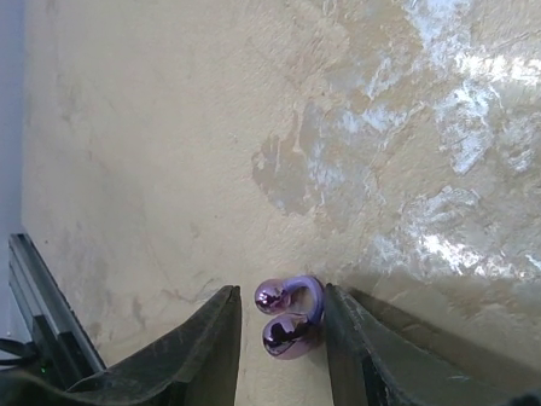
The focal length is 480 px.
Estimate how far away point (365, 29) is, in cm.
13.7
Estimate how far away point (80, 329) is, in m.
0.42
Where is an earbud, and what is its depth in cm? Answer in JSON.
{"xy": [292, 334], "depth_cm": 14.9}
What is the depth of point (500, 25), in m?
0.10
